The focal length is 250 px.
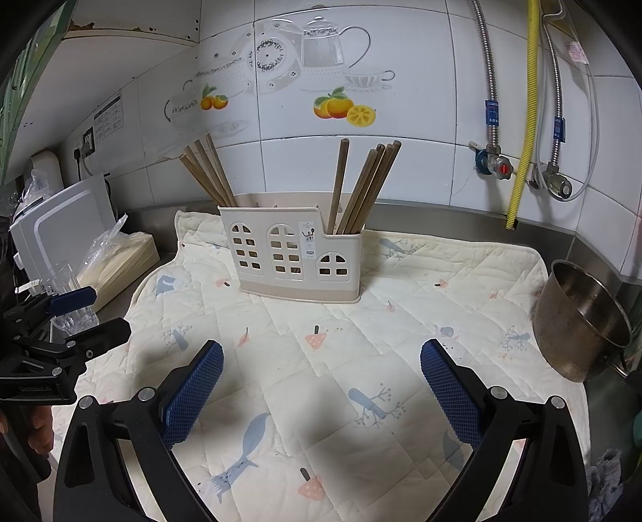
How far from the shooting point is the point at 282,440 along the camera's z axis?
7.06 inches

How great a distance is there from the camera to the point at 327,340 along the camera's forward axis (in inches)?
11.39

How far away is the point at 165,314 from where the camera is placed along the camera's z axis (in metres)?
0.331

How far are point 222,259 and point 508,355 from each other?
49.8 cm

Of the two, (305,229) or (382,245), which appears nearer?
(305,229)

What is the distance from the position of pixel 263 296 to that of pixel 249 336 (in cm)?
8.1

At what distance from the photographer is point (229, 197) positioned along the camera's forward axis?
0.302m

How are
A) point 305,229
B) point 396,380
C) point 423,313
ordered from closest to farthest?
1. point 396,380
2. point 305,229
3. point 423,313

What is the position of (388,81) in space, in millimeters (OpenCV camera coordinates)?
(104, -280, 300)

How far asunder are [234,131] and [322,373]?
0.421m

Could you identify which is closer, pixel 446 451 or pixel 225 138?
pixel 446 451

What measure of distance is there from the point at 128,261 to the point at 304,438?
0.495 meters

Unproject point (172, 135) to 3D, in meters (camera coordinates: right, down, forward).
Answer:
(-0.317, -0.275, 0.413)

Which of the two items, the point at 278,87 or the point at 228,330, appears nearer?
the point at 228,330

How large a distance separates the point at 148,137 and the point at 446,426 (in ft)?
2.413

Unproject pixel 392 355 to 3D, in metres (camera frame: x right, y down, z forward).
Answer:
(0.082, 0.107, 0.261)

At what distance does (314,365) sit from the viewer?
0.843 ft

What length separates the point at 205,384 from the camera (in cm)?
8.6

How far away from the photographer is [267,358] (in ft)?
0.877

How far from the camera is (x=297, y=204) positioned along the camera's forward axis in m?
0.346

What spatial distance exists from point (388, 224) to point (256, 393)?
12.46 inches

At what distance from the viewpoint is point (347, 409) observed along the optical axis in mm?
206

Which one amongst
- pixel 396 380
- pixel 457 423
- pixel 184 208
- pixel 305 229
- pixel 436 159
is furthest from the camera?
pixel 184 208
